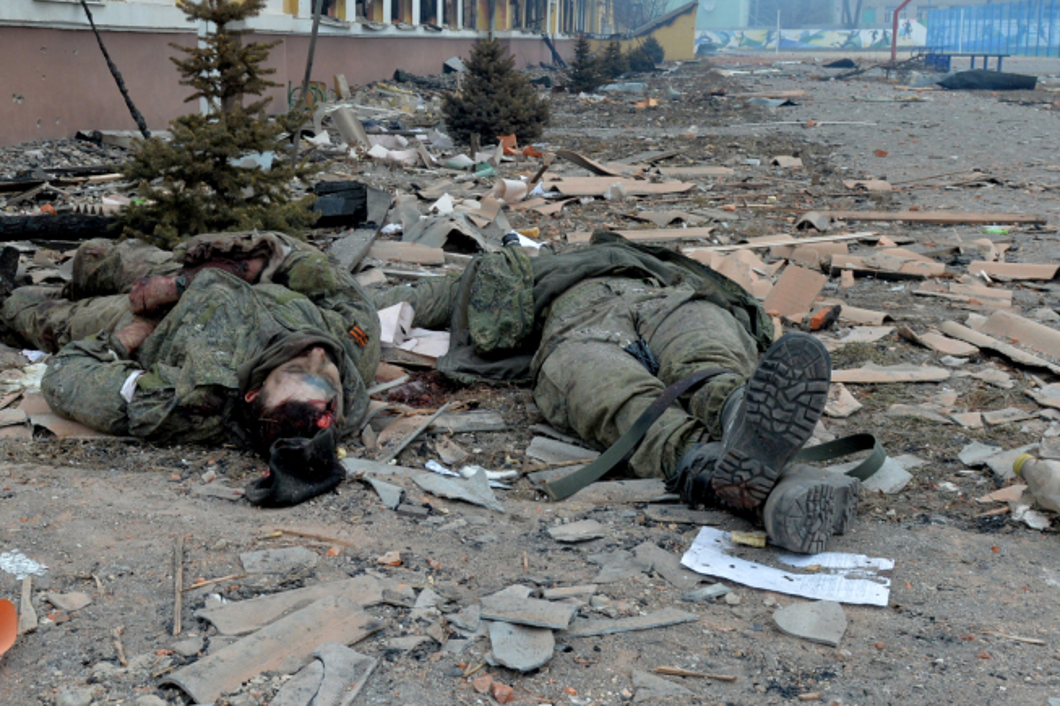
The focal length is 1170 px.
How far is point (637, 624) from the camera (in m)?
2.508
